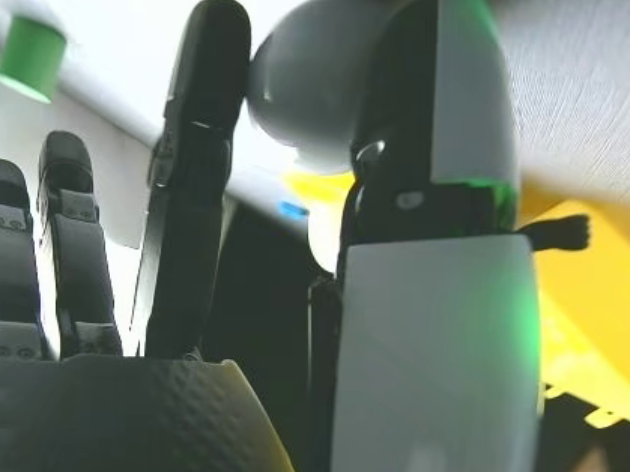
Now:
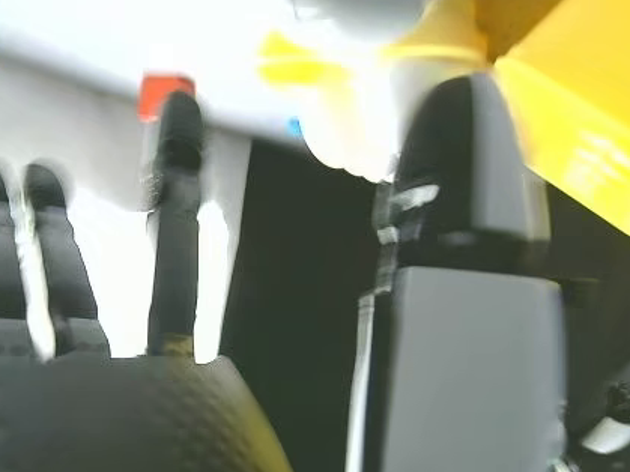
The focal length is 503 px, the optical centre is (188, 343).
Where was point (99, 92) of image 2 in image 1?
[122, 130]
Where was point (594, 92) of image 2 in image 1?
[550, 293]
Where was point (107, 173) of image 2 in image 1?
[108, 204]
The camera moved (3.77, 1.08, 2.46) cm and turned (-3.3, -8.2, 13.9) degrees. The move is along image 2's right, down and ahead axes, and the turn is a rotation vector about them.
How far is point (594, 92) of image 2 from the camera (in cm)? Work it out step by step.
Same point in image 1: (550, 293)
Lens distortion: too large to triangulate
Depth by eye ≈ 16.4 cm
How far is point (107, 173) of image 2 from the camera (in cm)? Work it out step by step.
Same point in image 1: (108, 204)
Lens distortion: small
Without the rotation = (108, 204) rotated by (3.3, 8.2, -13.9) degrees = (145, 190)
Shift in x = 145 - 107 = 38 px
Pixels from centre = 145 - 188 = -43 px
Depth = (focal length * move right - pixels from centre * move ahead) / shift = (503 * 3.77 - (-43) * 2.46) / 38 = (1896.31 - (-105.78)) / 38 = 2002.09 / 38 = 52.7 cm
